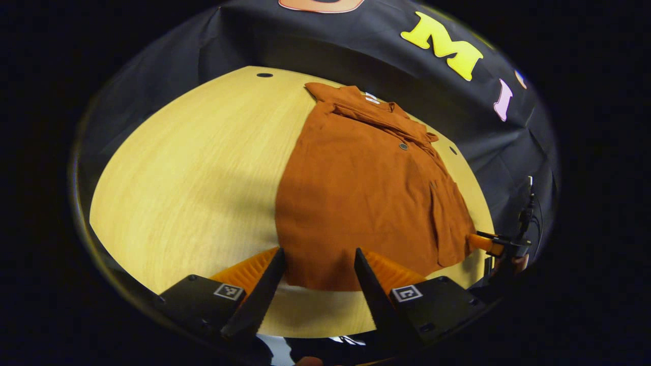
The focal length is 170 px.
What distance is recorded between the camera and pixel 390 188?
243mm

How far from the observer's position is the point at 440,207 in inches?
10.04

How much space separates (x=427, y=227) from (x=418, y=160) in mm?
180

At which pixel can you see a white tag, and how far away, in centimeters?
(372, 98), 48.8 centimeters

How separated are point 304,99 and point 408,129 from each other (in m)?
0.293

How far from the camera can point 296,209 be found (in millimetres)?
175

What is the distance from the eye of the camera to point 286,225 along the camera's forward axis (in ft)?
0.533

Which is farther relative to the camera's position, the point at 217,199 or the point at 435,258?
the point at 435,258

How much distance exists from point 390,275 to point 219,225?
165 mm

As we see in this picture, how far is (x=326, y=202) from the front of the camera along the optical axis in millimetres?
194

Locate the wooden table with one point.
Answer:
(193, 168)

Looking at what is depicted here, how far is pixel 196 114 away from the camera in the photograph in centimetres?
21.1

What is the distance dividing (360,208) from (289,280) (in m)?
0.131

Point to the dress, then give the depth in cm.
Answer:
(366, 193), 22.2 cm

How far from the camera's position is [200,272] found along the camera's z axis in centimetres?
10.2

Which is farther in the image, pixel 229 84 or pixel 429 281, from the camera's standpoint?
pixel 229 84

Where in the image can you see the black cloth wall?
(315,46)

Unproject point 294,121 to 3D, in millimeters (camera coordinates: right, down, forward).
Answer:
(-54, -133, 270)

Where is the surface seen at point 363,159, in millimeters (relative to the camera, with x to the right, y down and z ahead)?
(65, -51, 260)

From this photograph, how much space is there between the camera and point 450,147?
22.60 inches

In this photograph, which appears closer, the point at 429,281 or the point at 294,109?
the point at 429,281
